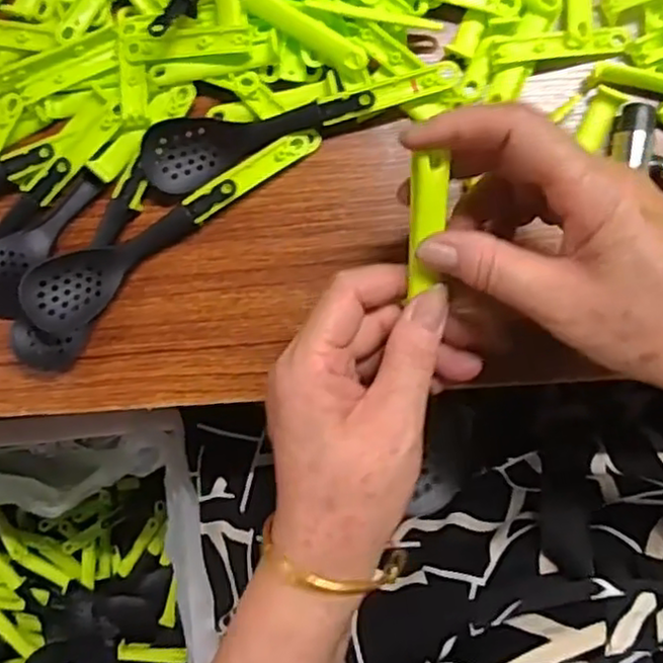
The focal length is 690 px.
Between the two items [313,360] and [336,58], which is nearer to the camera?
[313,360]

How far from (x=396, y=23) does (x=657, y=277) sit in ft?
0.683

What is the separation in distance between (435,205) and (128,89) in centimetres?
19.7

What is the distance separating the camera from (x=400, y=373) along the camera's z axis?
298mm

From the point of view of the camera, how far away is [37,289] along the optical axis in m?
0.373

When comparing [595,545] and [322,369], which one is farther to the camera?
[595,545]

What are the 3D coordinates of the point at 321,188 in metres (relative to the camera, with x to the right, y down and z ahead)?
(-0.006, -0.080, 0.380)

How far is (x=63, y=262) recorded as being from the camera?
0.379 meters

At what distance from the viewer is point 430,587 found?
0.404 metres

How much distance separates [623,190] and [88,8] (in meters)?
0.311

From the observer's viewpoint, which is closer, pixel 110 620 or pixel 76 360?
pixel 76 360

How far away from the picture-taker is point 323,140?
14.88 inches

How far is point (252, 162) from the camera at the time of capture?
14.80 inches

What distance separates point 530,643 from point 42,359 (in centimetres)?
28.4

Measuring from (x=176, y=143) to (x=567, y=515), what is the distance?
0.959 ft

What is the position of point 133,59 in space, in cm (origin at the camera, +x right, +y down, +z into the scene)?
(-11.3, -15.6, 37.7)

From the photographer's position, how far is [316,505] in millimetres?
294

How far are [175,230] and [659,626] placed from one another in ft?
0.981

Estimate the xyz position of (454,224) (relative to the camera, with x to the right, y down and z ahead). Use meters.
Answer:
(0.057, -0.051, 0.319)

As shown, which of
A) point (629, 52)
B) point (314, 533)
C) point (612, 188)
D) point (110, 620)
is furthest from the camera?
point (110, 620)

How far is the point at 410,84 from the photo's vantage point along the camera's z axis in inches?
14.34

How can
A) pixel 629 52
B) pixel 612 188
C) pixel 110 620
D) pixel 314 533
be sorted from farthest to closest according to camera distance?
pixel 110 620, pixel 629 52, pixel 314 533, pixel 612 188

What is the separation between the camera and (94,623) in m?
0.784
